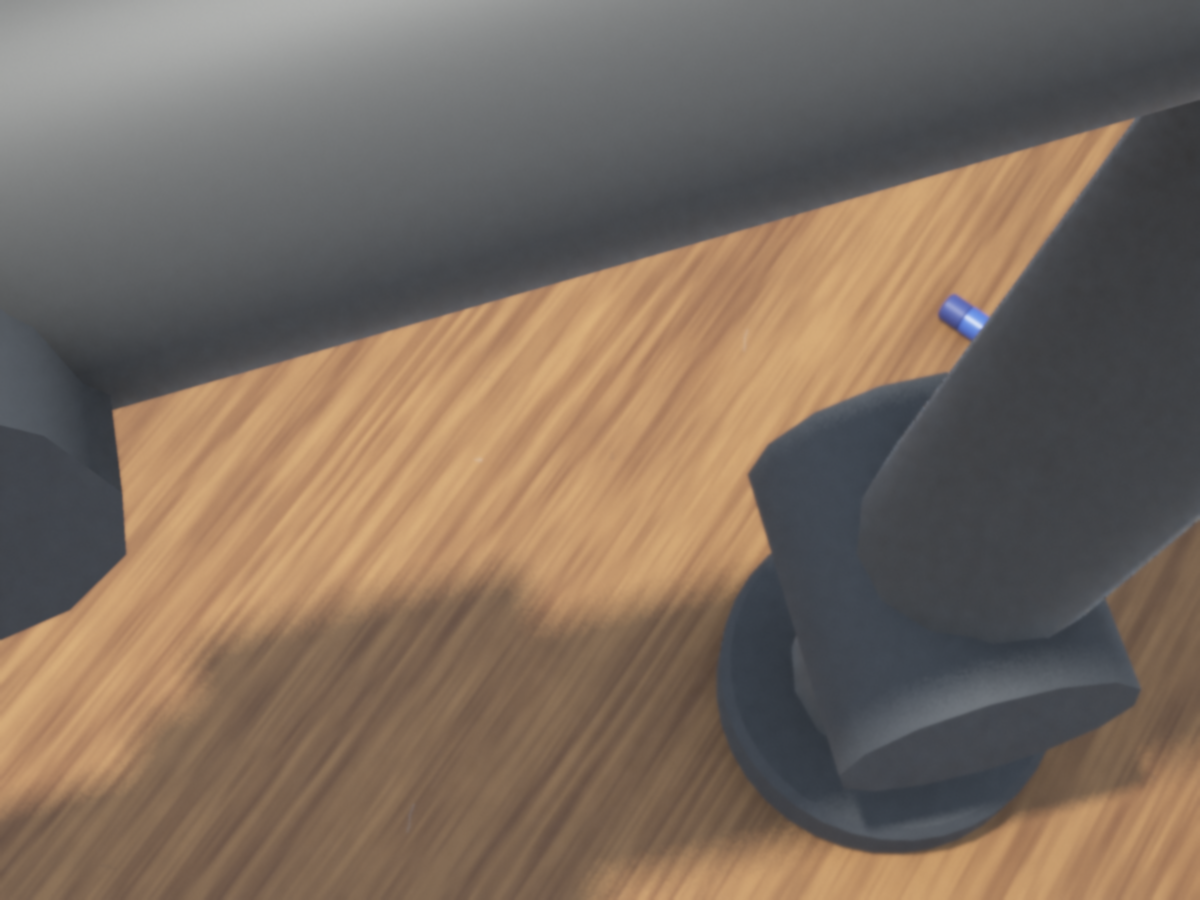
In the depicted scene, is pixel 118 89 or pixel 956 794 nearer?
pixel 118 89

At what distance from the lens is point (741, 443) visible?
29.98 inches

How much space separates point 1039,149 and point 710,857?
406 mm

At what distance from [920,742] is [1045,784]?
178 mm

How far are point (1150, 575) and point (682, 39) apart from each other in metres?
0.570

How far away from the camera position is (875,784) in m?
0.589

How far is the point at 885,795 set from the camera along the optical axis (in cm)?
65.5

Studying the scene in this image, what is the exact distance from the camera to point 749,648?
68.2 cm

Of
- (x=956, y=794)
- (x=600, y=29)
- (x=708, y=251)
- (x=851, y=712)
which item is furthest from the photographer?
(x=708, y=251)

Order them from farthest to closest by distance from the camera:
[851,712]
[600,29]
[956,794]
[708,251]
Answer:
[708,251], [956,794], [851,712], [600,29]

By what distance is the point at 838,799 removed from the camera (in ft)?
2.147

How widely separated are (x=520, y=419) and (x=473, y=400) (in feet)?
0.082

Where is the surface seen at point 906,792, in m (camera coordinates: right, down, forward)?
(0.125, 0.140, 0.656)

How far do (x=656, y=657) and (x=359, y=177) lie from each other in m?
0.503

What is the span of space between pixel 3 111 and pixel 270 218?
41 mm

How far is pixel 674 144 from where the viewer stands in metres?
0.238

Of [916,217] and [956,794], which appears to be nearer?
[956,794]

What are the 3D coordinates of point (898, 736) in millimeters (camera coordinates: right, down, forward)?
(98, 94, 529)

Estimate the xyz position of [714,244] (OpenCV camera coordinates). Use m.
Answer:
(0.058, -0.103, 0.809)

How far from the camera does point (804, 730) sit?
667 mm

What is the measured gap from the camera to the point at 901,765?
0.569 meters

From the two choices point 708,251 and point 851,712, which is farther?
point 708,251

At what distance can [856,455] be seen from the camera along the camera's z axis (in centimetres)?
56.0
